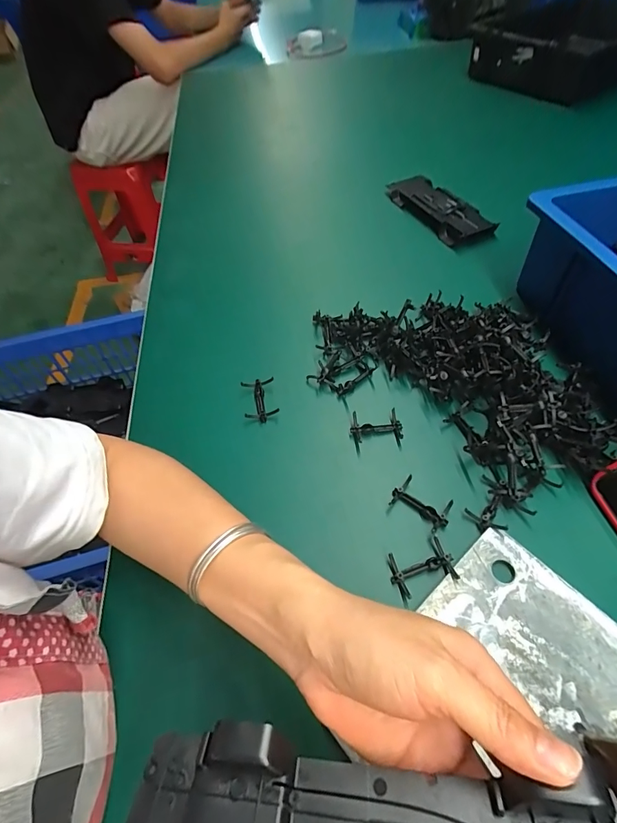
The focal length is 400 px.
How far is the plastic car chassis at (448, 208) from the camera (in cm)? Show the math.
Opposite edges: (395, 182), (479, 240)
Physical size ≈ 15.9 cm
Size in the image = √((479 − 395)² + (240 − 182)²) = 102 px
Depth = focal length × physical size ÷ size in the image = 400 × 15.9 ÷ 102 = 62.4 cm
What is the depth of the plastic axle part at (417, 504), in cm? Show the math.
Opposite edges: (392, 490), (447, 517)
Physical size ≈ 5.4 cm
Size in the image = √((447 − 392)² + (517 − 490)²) = 61 px
Depth = focal length × physical size ÷ size in the image = 400 × 5.4 ÷ 61 = 35.4 cm
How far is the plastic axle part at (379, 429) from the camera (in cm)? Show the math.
Opposite edges: (349, 430), (402, 425)
Physical size ≈ 5.3 cm
Size in the image = √((402 − 349)² + (430 − 425)²) = 53 px
Depth = focal length × physical size ÷ size in the image = 400 × 5.3 ÷ 53 = 40.0 cm
